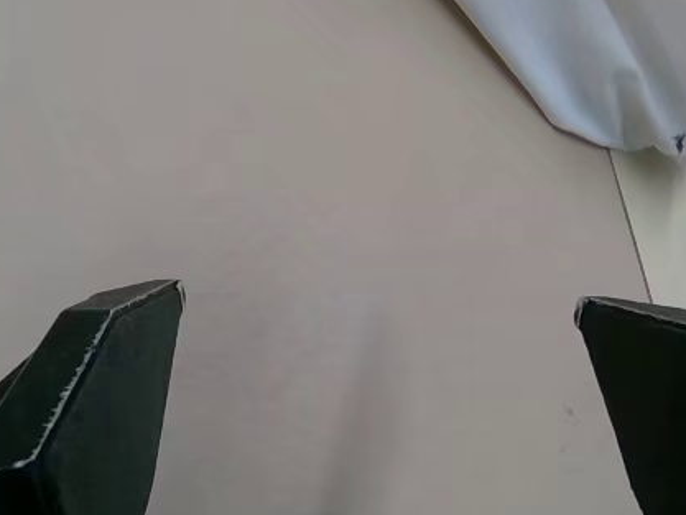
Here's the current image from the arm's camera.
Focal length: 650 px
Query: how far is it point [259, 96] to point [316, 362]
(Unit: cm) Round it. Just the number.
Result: 9
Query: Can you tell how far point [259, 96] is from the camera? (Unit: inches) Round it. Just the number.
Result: 8
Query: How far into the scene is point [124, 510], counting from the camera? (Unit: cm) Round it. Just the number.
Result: 7
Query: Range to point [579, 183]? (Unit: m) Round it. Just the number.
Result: 0.30
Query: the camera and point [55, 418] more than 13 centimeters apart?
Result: no
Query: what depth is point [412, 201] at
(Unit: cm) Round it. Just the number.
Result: 23
